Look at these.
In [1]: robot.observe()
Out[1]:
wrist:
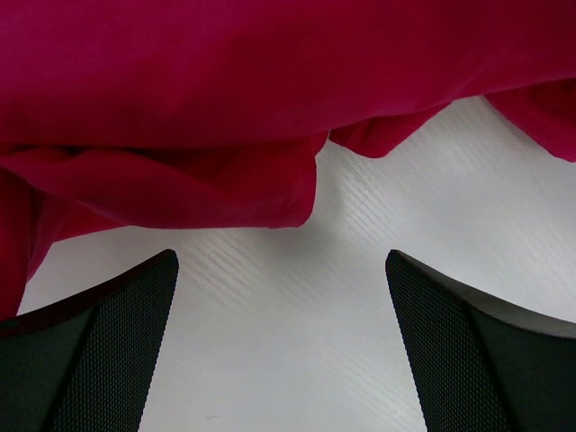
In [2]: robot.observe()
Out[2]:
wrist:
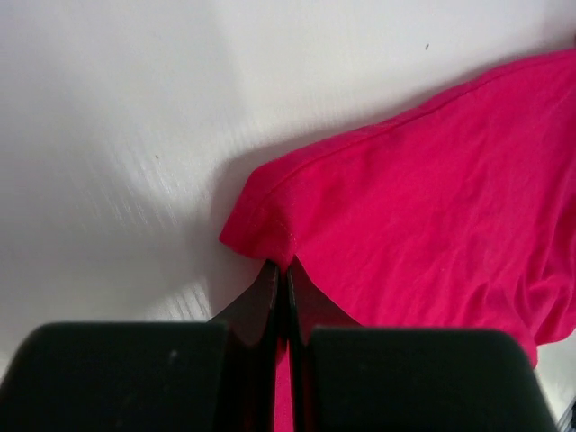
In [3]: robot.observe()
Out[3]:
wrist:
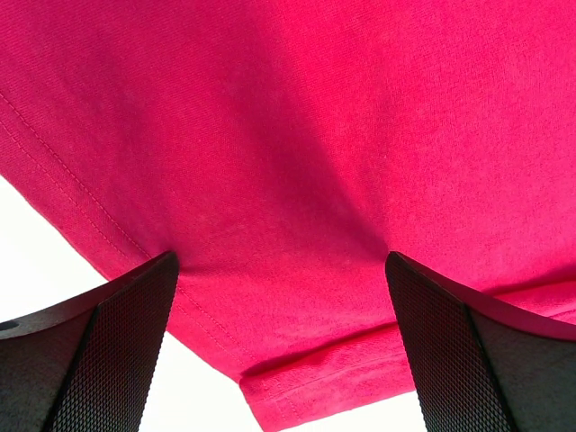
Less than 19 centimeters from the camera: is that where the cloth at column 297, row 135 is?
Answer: Yes.
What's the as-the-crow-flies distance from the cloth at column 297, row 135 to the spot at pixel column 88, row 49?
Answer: 7.0 centimeters.
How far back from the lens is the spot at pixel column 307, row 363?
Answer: 18.2 centimeters.
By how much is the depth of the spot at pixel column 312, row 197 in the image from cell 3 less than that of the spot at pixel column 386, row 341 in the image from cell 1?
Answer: 8.0 centimeters.
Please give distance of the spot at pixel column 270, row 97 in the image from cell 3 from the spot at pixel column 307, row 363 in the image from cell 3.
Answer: 13.3 centimeters.
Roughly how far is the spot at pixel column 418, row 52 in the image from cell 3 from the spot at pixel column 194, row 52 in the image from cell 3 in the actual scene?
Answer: 6.9 centimeters.
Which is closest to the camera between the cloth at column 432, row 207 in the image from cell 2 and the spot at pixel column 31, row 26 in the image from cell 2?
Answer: The spot at pixel column 31, row 26 in the image from cell 2.
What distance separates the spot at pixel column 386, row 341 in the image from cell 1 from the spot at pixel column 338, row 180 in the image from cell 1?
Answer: 10.7 centimeters.
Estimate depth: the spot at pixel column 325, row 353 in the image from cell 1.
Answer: 21.6 centimeters.
